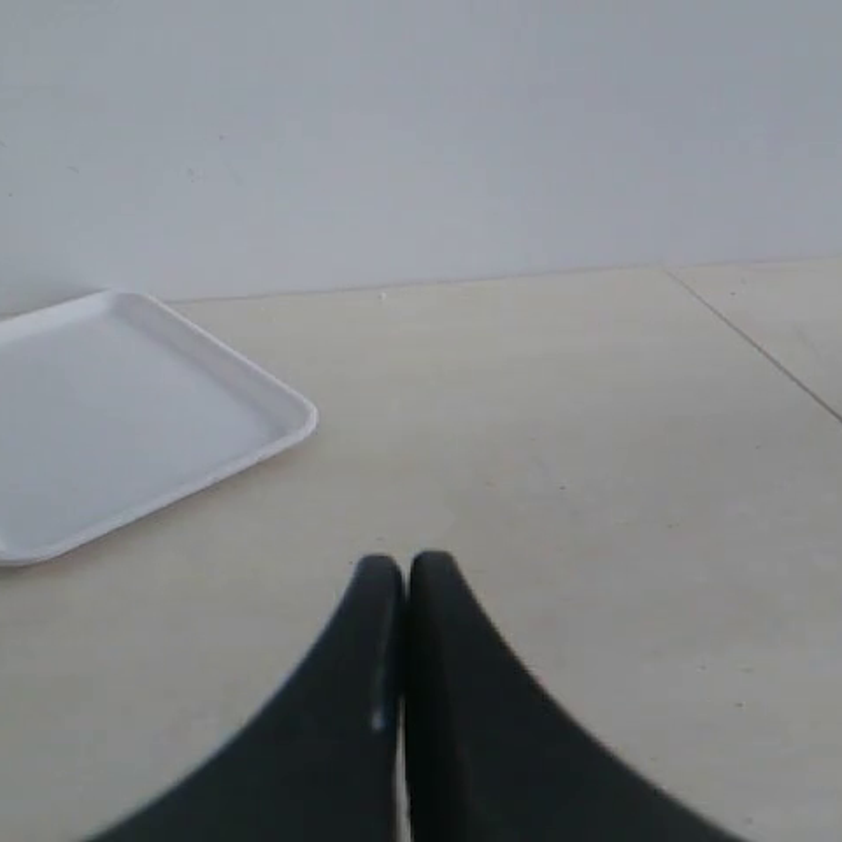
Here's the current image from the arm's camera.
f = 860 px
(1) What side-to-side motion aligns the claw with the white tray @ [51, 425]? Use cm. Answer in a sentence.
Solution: The left/right displacement of the white tray @ [51, 425] relative to the tool tip is 20.9 centimetres to the left.
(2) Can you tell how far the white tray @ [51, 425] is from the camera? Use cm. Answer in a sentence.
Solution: In this image, the depth of the white tray @ [51, 425] is roughly 51.6 centimetres.
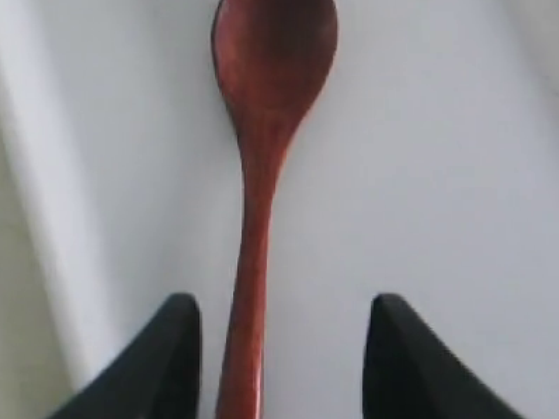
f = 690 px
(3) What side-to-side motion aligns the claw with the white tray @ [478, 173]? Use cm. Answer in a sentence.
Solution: The left/right displacement of the white tray @ [478, 173] relative to the tool tip is 6.4 centimetres to the right.
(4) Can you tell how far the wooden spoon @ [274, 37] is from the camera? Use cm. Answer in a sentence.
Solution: In this image, the depth of the wooden spoon @ [274, 37] is roughly 22.3 centimetres.
